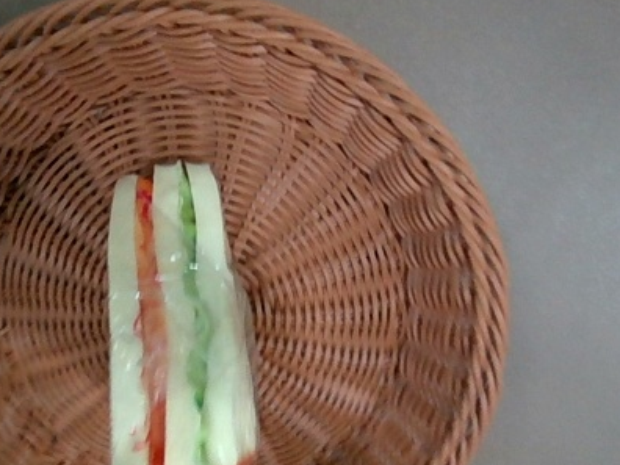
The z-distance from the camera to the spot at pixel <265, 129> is 29.1 cm.
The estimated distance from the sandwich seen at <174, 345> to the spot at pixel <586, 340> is 22.7 cm.
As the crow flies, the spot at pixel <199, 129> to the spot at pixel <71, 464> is 19.0 cm.
